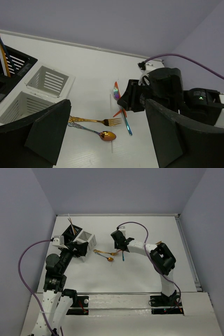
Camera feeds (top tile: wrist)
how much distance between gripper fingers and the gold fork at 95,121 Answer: 34.0 cm
